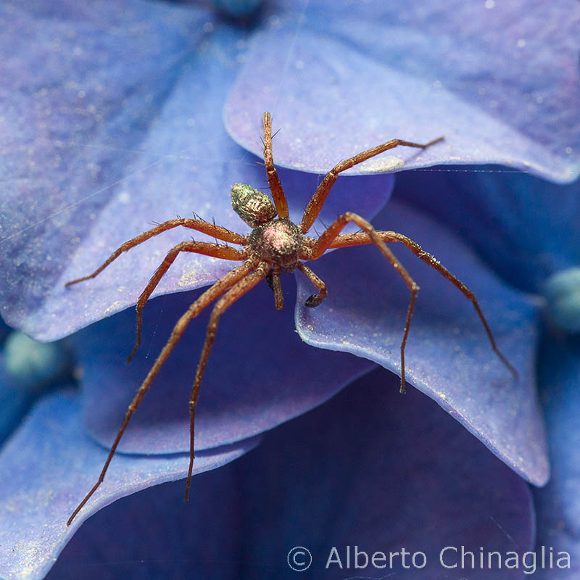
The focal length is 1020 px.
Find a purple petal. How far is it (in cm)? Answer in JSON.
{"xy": [230, 378], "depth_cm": 4.6}
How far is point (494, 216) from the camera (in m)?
0.05
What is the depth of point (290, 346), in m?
0.04
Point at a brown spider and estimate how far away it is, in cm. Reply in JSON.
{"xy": [269, 264], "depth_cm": 5.4}
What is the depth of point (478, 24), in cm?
5.0
